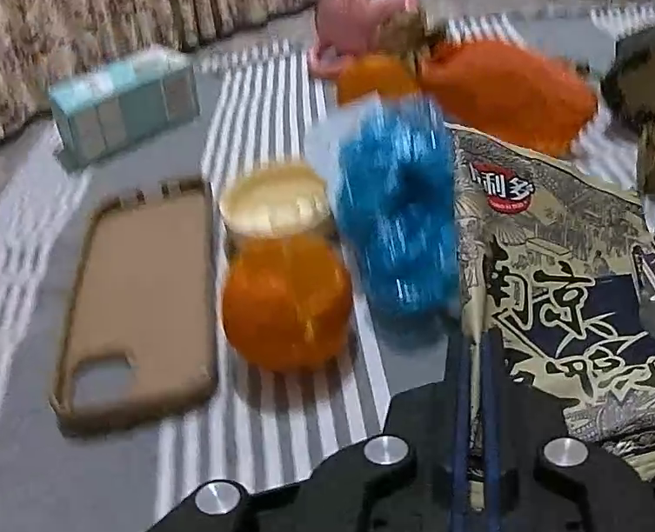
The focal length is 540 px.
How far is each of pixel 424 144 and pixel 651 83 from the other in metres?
0.168

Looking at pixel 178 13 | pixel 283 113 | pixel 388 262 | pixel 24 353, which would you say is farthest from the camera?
pixel 178 13

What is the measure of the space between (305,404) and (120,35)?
2.286 metres

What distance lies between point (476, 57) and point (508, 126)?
52 millimetres

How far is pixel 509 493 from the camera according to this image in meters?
0.074

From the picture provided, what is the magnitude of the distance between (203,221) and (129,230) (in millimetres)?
47

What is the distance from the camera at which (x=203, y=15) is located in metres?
2.190

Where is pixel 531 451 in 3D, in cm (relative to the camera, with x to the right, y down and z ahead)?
(3.2, 3.2, 8.1)

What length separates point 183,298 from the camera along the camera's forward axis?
0.771 feet

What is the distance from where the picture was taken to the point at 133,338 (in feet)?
0.732

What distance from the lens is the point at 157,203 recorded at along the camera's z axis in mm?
297

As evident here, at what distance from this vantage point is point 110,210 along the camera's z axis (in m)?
0.299

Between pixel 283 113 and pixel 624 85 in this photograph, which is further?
pixel 283 113

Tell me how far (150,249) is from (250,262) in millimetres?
100

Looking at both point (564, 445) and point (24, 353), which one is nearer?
point (564, 445)

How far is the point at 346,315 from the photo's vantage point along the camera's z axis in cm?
18.7

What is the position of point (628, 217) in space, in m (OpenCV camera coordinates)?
(0.103, -0.016, 0.164)

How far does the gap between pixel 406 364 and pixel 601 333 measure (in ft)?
0.242

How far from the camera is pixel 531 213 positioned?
0.157 m

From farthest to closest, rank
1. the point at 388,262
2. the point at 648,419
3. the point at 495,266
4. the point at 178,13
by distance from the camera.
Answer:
1. the point at 178,13
2. the point at 388,262
3. the point at 495,266
4. the point at 648,419

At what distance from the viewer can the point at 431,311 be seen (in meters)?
0.205

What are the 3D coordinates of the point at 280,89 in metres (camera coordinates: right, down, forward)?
(-0.042, -0.137, 0.413)

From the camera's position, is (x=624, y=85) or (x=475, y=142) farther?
(x=624, y=85)
